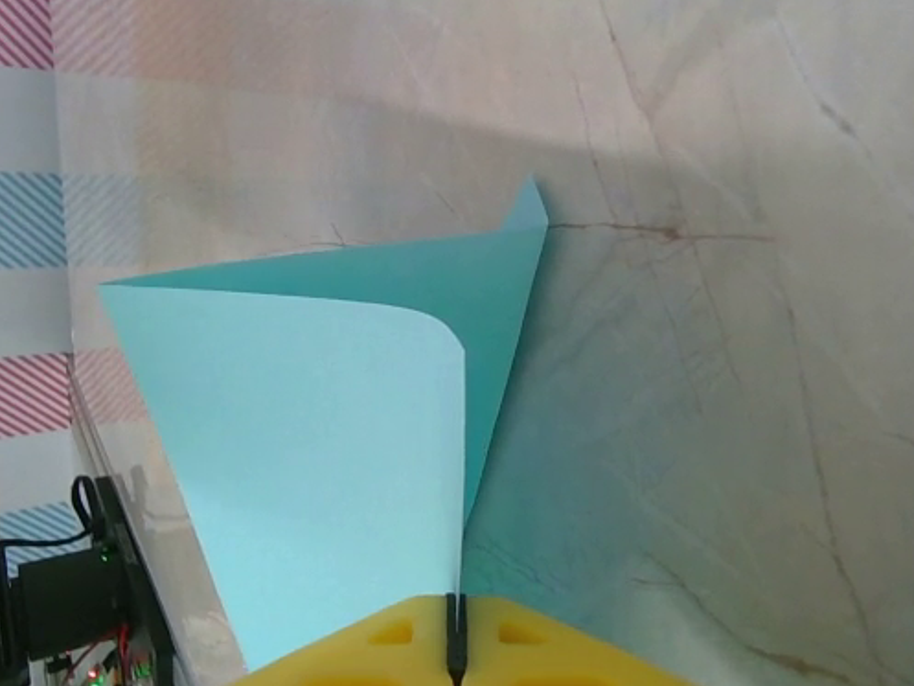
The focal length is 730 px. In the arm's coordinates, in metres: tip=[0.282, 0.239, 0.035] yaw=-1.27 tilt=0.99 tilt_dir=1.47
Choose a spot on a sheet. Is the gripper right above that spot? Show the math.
Sheet: pixel (328, 418)
Where the gripper would land: (609, 582)
Offset right in the image ≈ -0.035 m
Offset up in the image ≈ 0.023 m
Image right, in the arm's axes = (cos(yaw), sin(yaw)) = (cos(-1.27), sin(-1.27)) = (0.296, -0.955)
Image up, in the arm's axes = (-sin(yaw), cos(yaw)) = (0.955, 0.296)
Move = offset right * image right + offset up * image up = -0.035 * (0.296, -0.955) + 0.023 * (0.955, 0.296) = (0.012, 0.040) m
New position = tip + move = (0.282, 0.239) + (0.012, 0.040) = (0.294, 0.279) m
Length of the move = sqrt(0.012^2 + 0.040^2) = 0.042 m
Lined up (within 0.02 m)? 0.042 >= 0.02, so no
